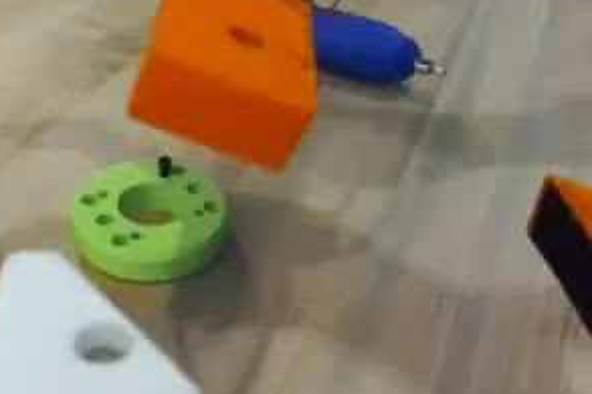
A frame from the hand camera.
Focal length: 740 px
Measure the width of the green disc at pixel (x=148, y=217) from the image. 8.4 centimetres.
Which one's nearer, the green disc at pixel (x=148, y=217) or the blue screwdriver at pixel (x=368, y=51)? The green disc.
